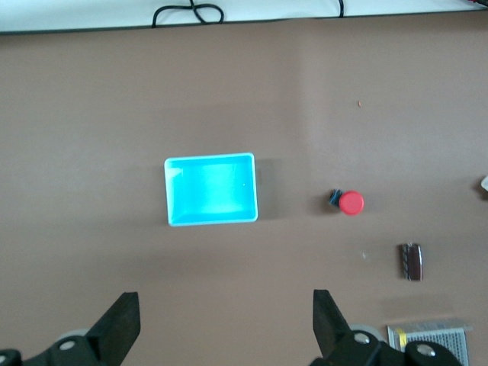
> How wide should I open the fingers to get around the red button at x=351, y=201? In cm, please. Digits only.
3.6
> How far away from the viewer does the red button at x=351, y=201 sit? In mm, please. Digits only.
456
